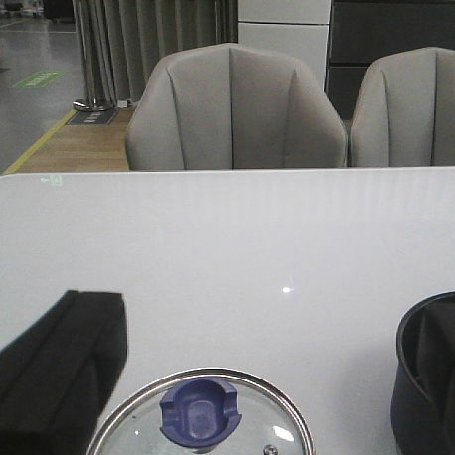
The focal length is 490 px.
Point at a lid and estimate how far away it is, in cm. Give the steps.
Pixel: (259, 438)
Opposite edges: (103, 422), (305, 422)
Size in pixels = 305 - 103 = 202 px
Physical size ~ 16.5 cm
Depth = focal length * physical size / size in pixels = 490 * 16.5 / 202 = 40.0 cm
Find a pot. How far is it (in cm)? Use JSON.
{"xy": [407, 406], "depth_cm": 35.1}
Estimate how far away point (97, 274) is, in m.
0.595
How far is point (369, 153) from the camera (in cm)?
111.4
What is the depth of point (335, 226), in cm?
72.1
